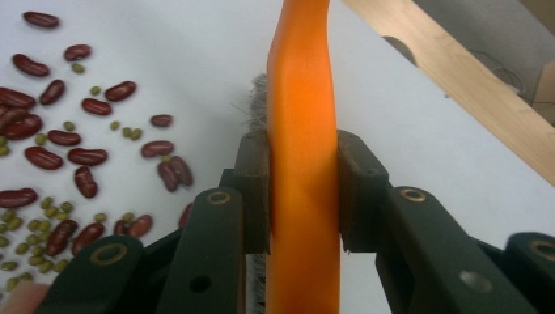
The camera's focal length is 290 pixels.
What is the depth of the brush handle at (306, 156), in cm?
8.3
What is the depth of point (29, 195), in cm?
12.7
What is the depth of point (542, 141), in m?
0.30
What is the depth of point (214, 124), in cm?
16.7
